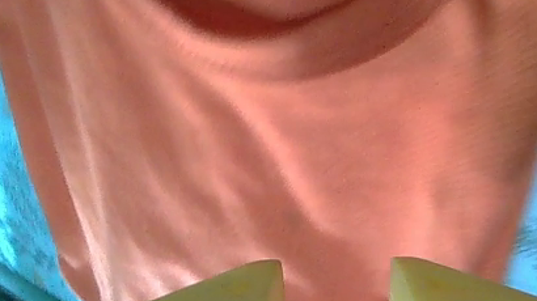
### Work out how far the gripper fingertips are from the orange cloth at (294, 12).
The gap between the jaw tips and the orange cloth at (294, 12) is about 2.5 in.

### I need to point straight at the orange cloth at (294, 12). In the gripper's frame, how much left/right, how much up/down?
In gripper coordinates, pointing the fingers straight at the orange cloth at (294, 12) calls for a shift of 0.4 in left and 1.4 in up.

